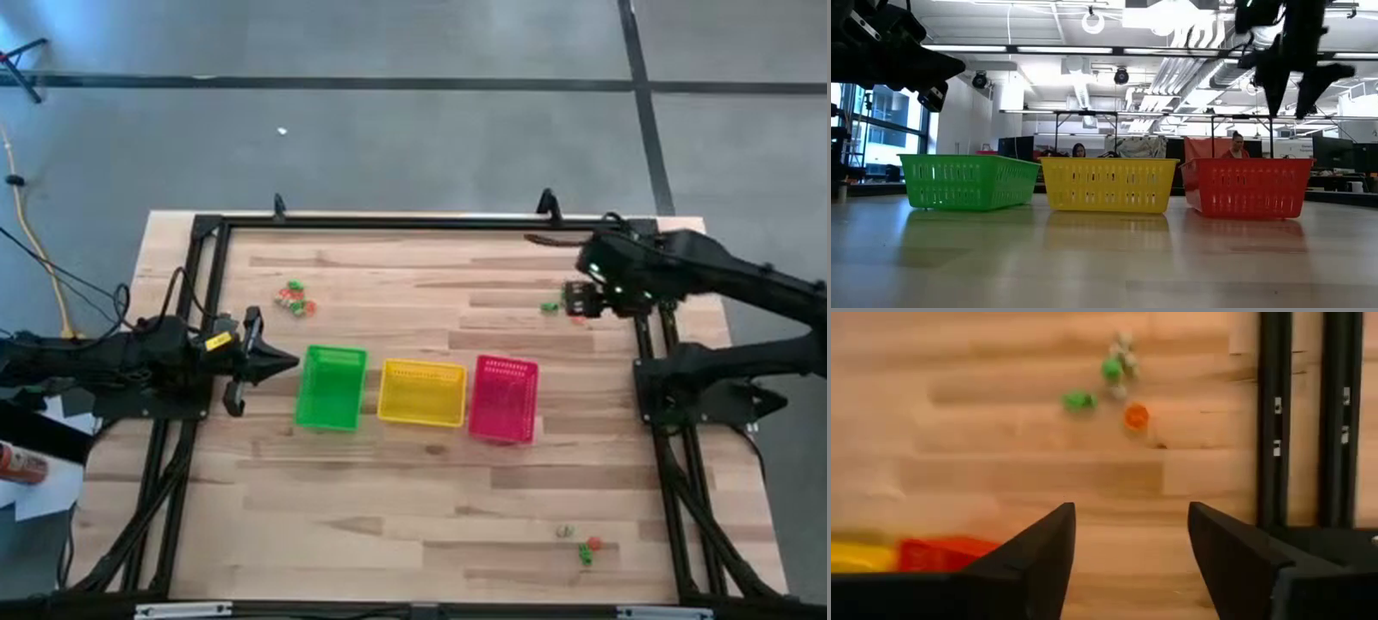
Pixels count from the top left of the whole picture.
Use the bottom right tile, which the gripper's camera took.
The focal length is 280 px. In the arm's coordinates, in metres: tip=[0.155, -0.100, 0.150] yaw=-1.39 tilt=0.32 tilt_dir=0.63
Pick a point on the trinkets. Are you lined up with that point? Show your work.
Trinkets: pixel (1112, 368)
Going straight down, the gripper lands at: (1144, 472)
Error right in the image ~ -0.031 m
Error up in the image ~ 0.099 m
Image right, in the arm's axes = (cos(yaw), sin(yaw)) = (cos(-1.39), sin(-1.39)) = (0.180, -0.984)
Image up, in the arm's axes = (-sin(yaw), cos(yaw)) = (0.984, 0.180)
Move = error right * image right + error up * image up = -0.031 * (0.180, -0.984) + 0.099 * (0.984, 0.180) = (0.092, 0.048) m
New position = tip + move = (0.155, -0.100) + (0.092, 0.048) = (0.247, -0.052) m
Distance to move = sqrt(0.092**2 + 0.048**2) = 0.104 m
Lined up (within 0.02 m)? 0.104 >= 0.02, so no
